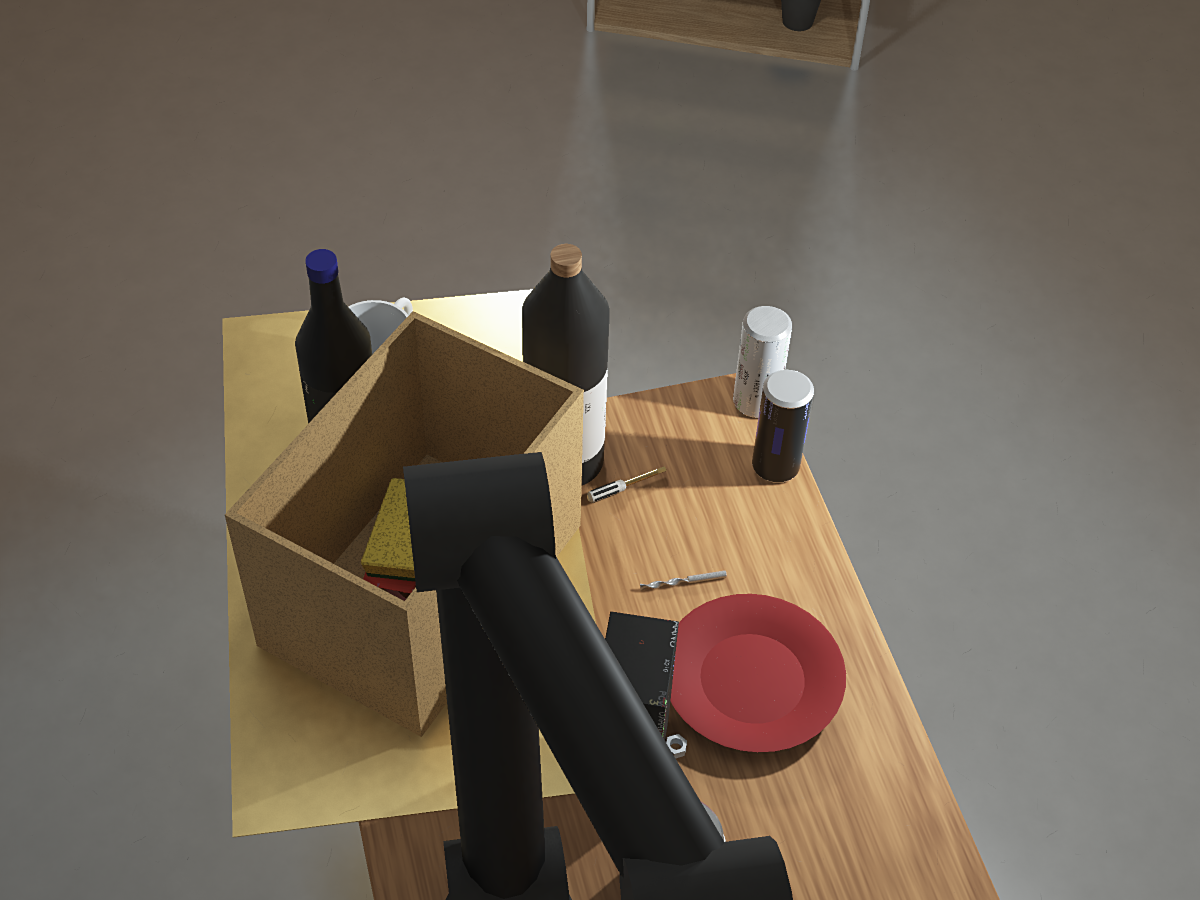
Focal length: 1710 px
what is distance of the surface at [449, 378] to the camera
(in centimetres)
approximately 175 centimeters
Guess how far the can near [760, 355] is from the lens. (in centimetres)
approximately 184 centimeters
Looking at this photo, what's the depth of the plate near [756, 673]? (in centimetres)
approximately 171 centimeters
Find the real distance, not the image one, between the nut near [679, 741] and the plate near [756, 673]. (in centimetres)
approximately 11 centimeters
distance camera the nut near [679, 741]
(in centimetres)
approximately 166 centimeters
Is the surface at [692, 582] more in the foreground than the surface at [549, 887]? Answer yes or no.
no
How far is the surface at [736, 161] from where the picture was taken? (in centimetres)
approximately 319 centimeters
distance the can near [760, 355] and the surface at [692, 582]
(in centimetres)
approximately 26 centimeters
